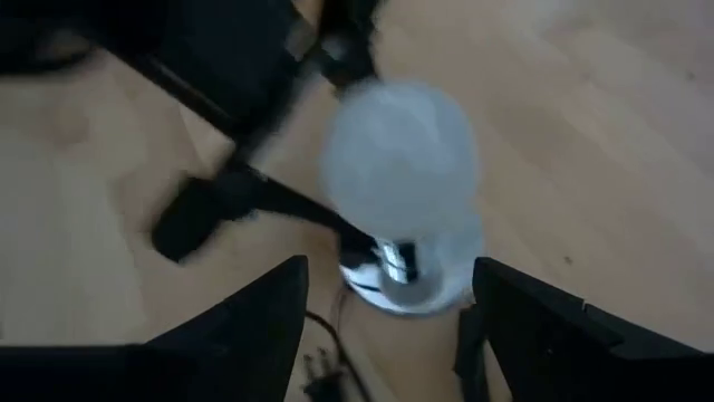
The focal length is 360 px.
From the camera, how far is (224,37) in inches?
4.95

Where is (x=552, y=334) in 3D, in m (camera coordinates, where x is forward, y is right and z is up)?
(0.071, 0.038, -0.026)

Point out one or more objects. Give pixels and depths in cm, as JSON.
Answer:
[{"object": "bulb", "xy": [397, 145], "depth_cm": 11.5}]

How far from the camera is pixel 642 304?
21.8cm

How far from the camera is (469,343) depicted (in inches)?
8.67

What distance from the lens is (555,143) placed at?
10.42 inches

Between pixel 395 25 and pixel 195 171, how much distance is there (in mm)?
222

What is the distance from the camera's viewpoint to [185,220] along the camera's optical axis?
0.546 feet

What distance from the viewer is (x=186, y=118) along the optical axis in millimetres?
337

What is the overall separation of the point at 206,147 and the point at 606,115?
1.057 feet

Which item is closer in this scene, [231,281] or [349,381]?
[349,381]

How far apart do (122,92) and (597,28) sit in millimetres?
444

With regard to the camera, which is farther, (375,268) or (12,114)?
(12,114)

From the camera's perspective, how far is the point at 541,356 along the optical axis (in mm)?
75

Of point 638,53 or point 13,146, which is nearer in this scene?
point 638,53

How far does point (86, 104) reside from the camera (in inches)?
14.57

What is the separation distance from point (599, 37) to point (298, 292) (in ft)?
1.074

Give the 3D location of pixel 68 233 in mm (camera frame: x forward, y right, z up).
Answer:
(313, -256, -27)
